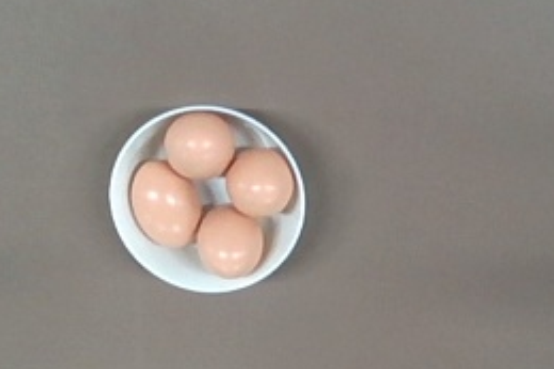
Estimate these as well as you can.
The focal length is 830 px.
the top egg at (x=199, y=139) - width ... 0.041 metres.
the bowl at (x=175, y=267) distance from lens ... 0.529 metres.
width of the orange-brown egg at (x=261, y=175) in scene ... 0.040 metres.
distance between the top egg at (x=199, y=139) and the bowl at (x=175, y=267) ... 0.091 metres.
